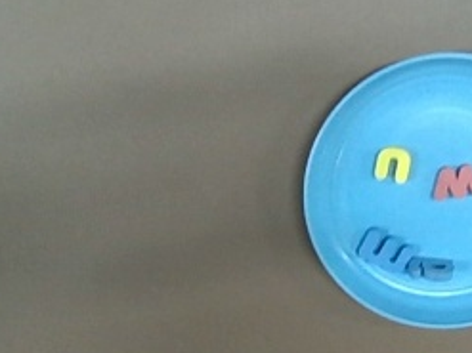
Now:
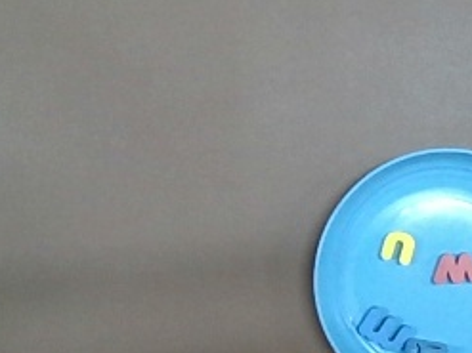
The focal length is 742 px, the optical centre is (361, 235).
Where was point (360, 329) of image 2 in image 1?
[359, 252]
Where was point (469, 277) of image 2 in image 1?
[471, 190]
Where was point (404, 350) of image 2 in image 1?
[407, 270]
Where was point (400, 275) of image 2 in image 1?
[397, 193]
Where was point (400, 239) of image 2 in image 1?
[394, 156]
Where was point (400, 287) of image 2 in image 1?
[398, 205]
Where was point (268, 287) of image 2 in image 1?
[259, 215]
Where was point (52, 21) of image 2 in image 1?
out of view
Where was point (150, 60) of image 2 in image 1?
out of view
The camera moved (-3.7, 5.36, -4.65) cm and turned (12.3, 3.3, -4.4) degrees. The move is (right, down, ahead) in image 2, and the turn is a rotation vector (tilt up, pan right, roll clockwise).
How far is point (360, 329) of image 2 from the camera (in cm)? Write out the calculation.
In image 1: (359, 252)
Lens distortion: small
With the camera's turn undone = (359, 252) rotated by (-12.3, -3.3, 4.4) degrees = (308, 413)
Disparity in y = 413 - 329 = 84 px
Pixels from centre = 413 - 235 = 178 px
Depth = (focal length * move down - pixels from centre * move ahead) / disparity = (742 * 5.36 - 178 * (-4.65)) / 84 = (3977.12 - (-827.7)) / 84 = 4804.82 / 84 = 57.2 cm
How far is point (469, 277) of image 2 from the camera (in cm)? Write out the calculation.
In image 1: (471, 190)
Lens distortion: small
With the camera's turn undone = (471, 190) rotated by (-12.3, -3.3, 4.4) degrees = (425, 357)
Disparity in y = 357 - 277 = 80 px
Pixels from centre = 357 - 235 = 122 px
Depth = (focal length * move down - pixels from centre * move ahead) / disparity = (742 * 5.36 - 122 * (-4.65)) / 80 = (3977.12 - (-567.3)) / 80 = 4544.42 / 80 = 56.8 cm
